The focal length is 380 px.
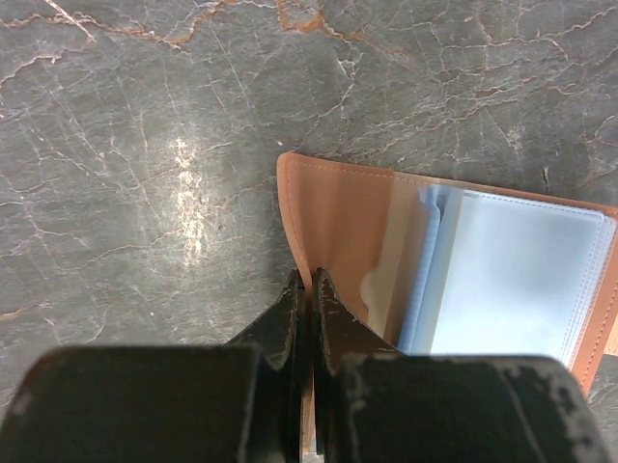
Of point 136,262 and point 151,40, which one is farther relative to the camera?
point 136,262

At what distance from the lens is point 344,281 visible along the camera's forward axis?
161 millimetres

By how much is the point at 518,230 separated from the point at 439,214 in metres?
0.033

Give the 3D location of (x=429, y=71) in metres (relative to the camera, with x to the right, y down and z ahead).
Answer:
(0.045, -0.063, 0.148)

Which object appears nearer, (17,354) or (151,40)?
(151,40)

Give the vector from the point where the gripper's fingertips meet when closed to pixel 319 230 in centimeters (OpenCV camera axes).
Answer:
(0.4, -2.1, 0.7)

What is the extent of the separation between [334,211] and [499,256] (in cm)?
7.1

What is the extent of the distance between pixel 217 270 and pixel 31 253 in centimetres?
7.5

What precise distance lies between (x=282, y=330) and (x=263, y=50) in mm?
106

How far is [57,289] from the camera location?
157 mm

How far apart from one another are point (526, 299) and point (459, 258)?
36 millimetres

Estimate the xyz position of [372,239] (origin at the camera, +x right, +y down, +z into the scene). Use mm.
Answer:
(24, 3, 161)

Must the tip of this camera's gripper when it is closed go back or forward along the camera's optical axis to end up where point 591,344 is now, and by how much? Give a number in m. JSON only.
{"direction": "forward", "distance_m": 0.020}

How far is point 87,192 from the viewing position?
14.8 centimetres

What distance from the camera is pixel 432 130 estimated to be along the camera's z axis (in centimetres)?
15.4

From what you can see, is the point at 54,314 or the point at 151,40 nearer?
the point at 151,40

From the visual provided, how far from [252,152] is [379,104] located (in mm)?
54

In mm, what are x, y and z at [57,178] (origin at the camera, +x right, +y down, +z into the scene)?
(-100, -21, 146)

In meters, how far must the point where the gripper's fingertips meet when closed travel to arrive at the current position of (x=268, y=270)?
0.023

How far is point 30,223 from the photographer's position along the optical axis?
14.9cm

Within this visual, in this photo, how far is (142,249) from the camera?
15.6cm

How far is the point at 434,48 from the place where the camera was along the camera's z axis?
146 mm

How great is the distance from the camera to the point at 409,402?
30 millimetres

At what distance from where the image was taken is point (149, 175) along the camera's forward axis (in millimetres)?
149

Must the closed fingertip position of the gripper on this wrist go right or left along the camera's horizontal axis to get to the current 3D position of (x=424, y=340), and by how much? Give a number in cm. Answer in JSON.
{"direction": "right", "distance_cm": 4.9}
